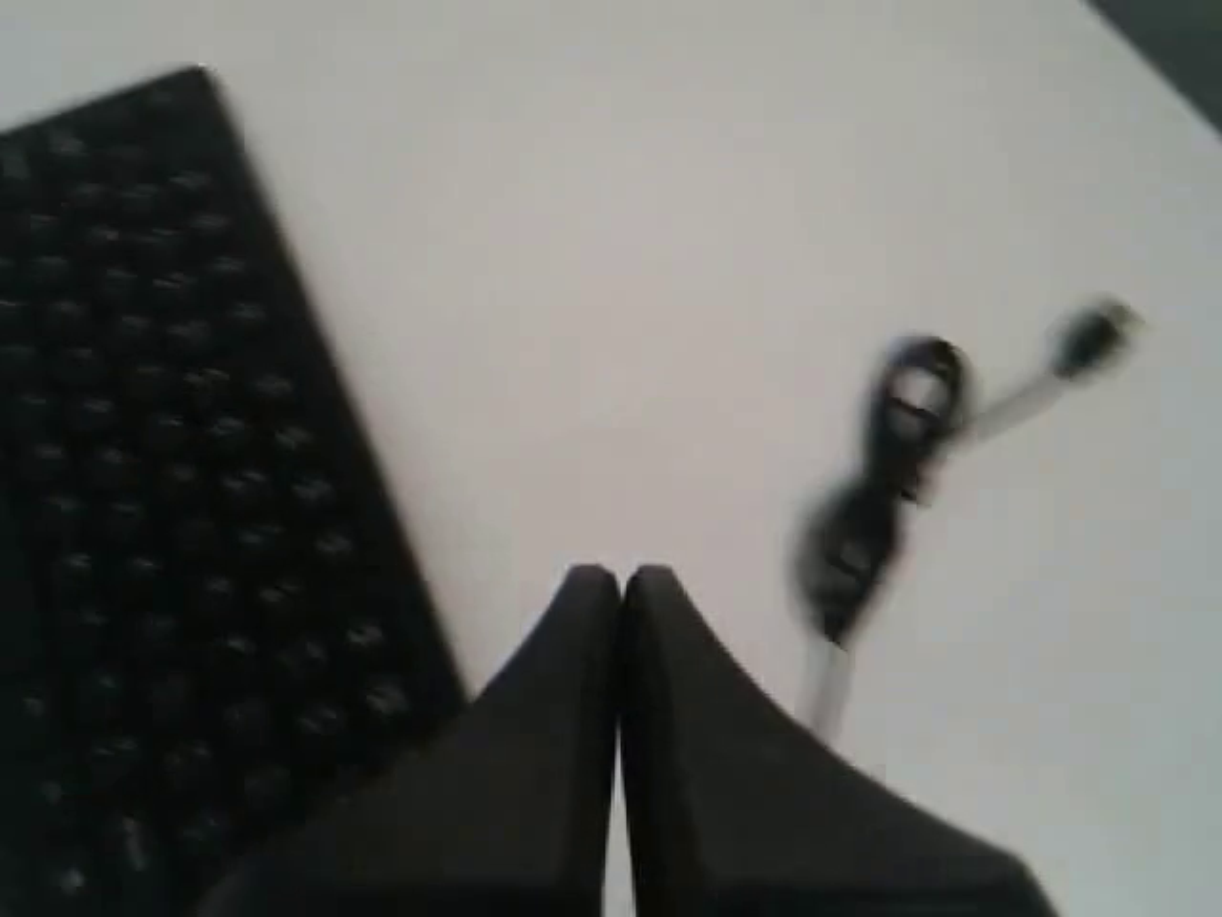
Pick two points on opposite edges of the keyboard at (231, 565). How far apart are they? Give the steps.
True span ≈ 24.7 cm
Opposite edges: (231, 127), (231, 860)
Span in pixels = 860 - 127 = 733 px
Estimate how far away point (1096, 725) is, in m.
0.289
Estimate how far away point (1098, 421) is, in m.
0.332
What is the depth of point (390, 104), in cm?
37.0
